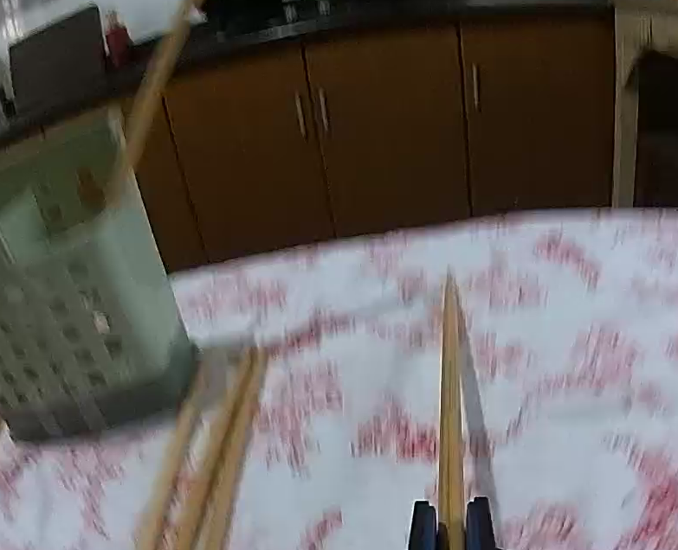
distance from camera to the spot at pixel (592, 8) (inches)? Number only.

45.4

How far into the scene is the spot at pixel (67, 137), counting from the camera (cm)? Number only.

24.8

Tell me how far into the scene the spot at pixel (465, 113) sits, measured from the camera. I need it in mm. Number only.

1328

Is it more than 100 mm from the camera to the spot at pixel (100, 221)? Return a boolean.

True

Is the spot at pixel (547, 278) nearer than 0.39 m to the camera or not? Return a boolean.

True

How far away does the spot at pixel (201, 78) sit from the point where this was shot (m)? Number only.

1.300

